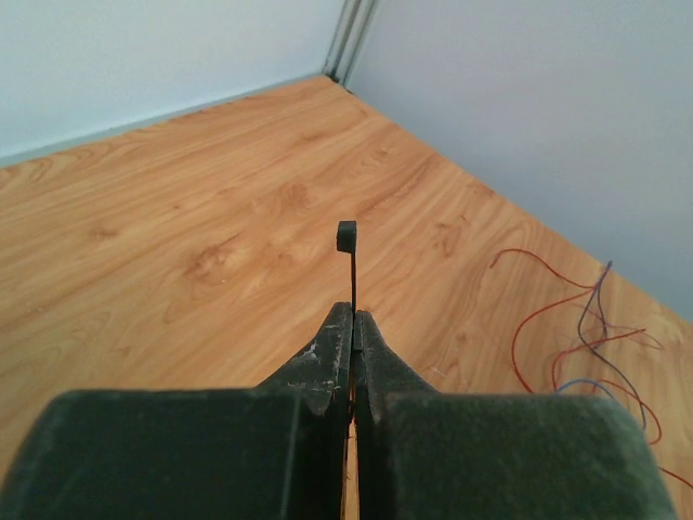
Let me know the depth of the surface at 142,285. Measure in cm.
27.4 cm

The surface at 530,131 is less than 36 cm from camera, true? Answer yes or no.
no

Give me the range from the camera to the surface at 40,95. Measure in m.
0.307 m

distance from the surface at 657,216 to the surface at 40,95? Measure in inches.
25.5 in

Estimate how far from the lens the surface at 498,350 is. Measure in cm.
35.3 cm

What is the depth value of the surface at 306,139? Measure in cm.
46.3 cm

